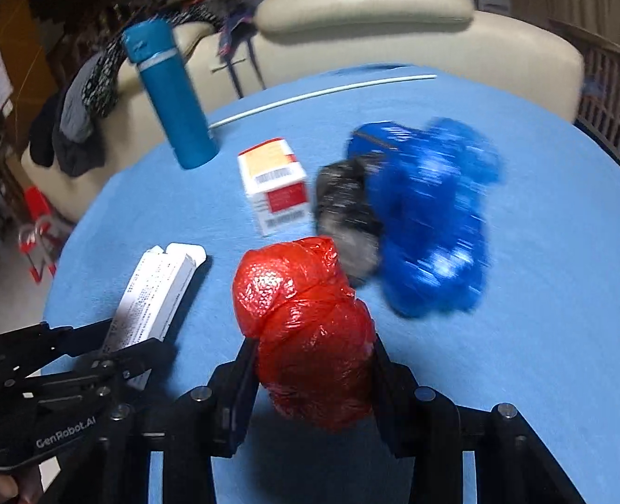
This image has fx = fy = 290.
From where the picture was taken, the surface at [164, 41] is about 0.244 metres away.
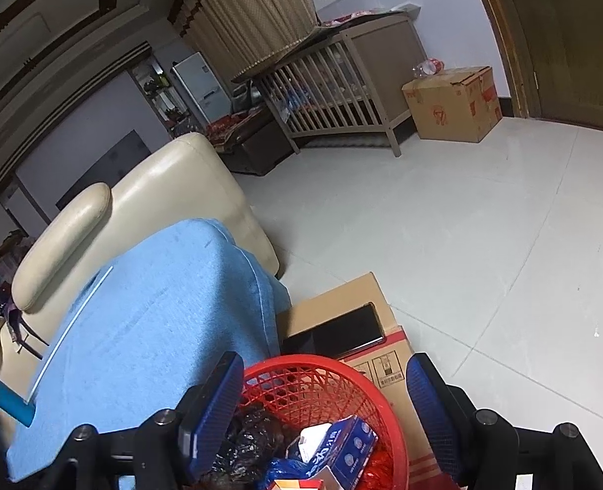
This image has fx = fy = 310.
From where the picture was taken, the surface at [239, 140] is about 2.577 metres away.
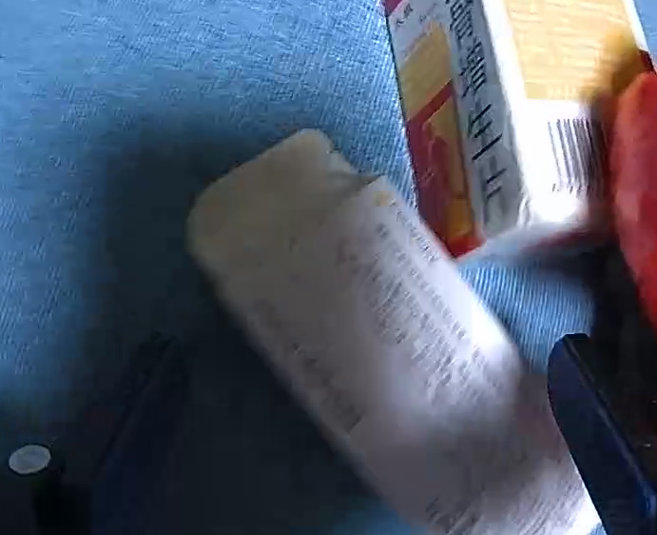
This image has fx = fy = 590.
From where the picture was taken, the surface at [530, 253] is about 0.127 metres away.
